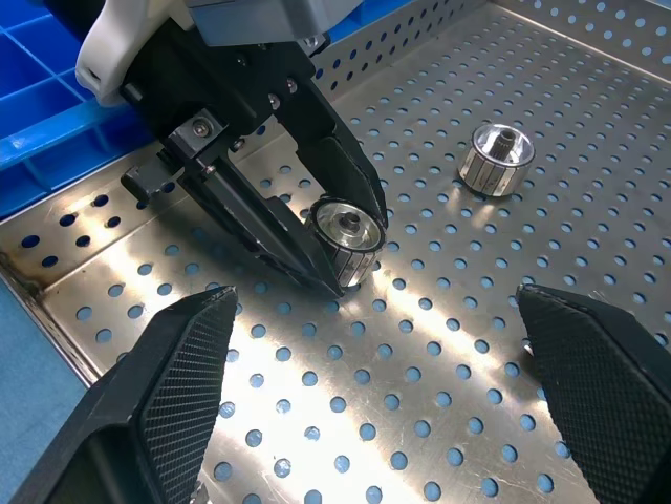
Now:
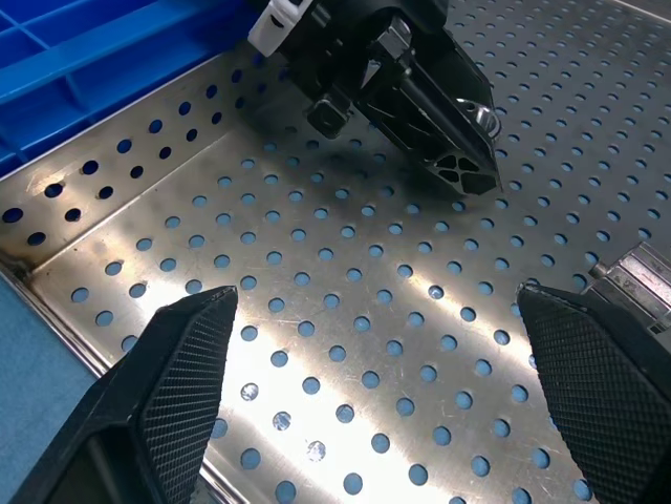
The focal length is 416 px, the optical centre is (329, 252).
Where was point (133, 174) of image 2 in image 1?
[139, 206]
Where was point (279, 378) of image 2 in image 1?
[255, 398]
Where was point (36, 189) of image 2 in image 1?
[52, 219]
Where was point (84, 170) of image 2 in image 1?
[95, 203]
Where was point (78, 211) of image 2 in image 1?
[88, 238]
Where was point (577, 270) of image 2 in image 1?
hidden
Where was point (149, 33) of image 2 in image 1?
hidden
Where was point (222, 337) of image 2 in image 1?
on the gripper
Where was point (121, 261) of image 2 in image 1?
[122, 284]
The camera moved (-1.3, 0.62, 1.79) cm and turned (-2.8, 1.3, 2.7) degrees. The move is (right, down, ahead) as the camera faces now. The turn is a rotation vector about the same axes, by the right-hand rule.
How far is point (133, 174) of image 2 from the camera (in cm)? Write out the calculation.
In image 1: (139, 206)
Lens distortion: small
Without the rotation = (139, 206) rotated by (2.8, -1.3, -2.7) degrees = (124, 194)
Disparity in y = 194 - 174 = 20 px
Pixels from centre = 194 - 252 = -58 px
Depth = (focal length × move down - pixels from centre × move ahead) / disparity = (416 × 0.62 - (-58) × 1.79) / 20 = (257.92 - (-103.82)) / 20 = 361.74 / 20 = 18.1 cm
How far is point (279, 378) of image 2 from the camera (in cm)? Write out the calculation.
In image 1: (255, 398)
Lens distortion: small
Without the rotation = (255, 398) rotated by (2.8, -1.3, -2.7) degrees = (253, 380)
Disparity in x = 253 - 279 = -26 px
Pixels from centre = 253 - 329 = -76 px
Depth = (focal length × move right - pixels from centre × move ahead) / disparity = (416 × (-1.3) - (-76) × 1.79) / (-26) = (-540.8 - (-136.04)) / (-26) = -404.76 / (-26) = 15.6 cm
